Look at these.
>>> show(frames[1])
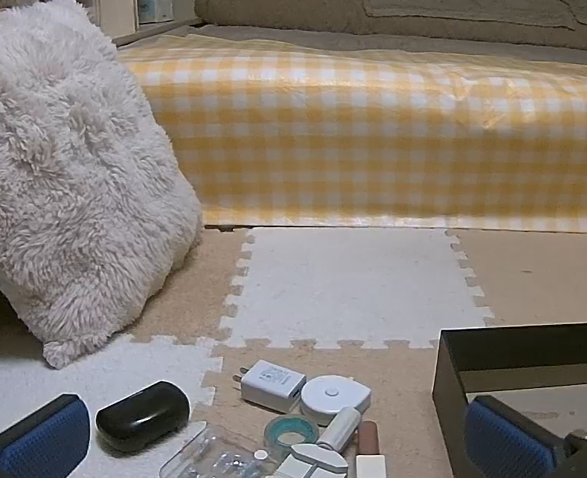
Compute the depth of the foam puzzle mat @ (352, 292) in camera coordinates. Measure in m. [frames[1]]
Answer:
Around 0.658 m.
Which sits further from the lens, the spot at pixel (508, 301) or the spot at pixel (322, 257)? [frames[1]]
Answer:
The spot at pixel (322, 257).
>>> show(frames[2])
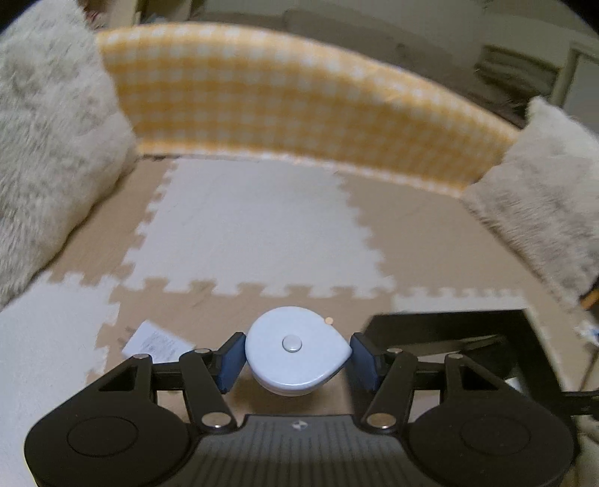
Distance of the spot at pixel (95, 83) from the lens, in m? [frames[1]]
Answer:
Around 0.596 m.
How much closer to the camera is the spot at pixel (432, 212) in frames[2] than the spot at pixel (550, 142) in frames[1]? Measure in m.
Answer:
0.257 m.
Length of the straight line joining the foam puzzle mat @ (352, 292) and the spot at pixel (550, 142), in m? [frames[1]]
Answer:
Around 0.359 m.
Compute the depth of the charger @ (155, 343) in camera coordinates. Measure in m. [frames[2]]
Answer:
Around 0.180 m.
